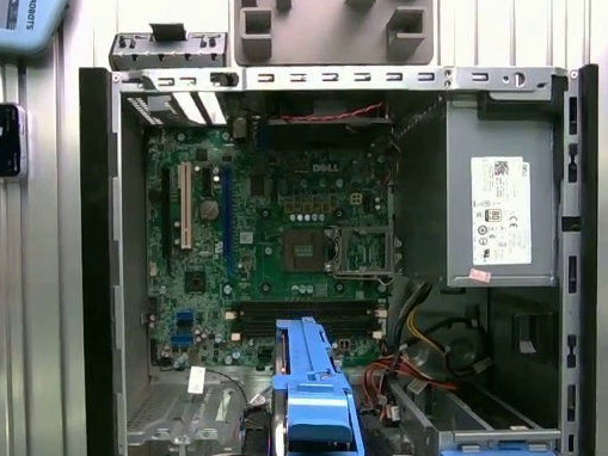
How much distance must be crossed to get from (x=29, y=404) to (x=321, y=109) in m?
0.431

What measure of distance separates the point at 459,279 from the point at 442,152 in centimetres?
9.4

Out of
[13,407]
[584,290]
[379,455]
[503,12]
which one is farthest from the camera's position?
[503,12]

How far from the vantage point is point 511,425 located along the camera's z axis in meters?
0.365

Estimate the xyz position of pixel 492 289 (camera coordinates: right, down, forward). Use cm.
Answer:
(19.5, 6.4, 49.7)

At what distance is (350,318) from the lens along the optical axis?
0.477m

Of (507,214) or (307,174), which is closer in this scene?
(507,214)

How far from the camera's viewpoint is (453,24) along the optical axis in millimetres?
516

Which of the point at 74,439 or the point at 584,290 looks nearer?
the point at 584,290

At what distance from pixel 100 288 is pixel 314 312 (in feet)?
0.729

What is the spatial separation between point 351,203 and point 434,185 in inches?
4.62

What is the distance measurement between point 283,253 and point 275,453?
0.355 metres

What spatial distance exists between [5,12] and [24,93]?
77 mm

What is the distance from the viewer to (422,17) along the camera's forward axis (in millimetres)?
470

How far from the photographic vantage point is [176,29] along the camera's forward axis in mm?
362

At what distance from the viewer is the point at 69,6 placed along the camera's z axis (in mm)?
489

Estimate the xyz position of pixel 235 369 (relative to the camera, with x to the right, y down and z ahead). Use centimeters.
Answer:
(-7.0, 14.5, 47.5)

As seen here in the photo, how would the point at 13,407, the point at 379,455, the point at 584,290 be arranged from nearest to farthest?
the point at 379,455
the point at 584,290
the point at 13,407

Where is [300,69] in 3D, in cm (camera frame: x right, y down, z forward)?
(-0.3, -10.8, 33.0)

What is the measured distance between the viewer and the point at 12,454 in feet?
1.554

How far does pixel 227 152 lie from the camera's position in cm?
47.8

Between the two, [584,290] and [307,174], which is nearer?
[584,290]

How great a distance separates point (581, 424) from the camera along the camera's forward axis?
1.110ft
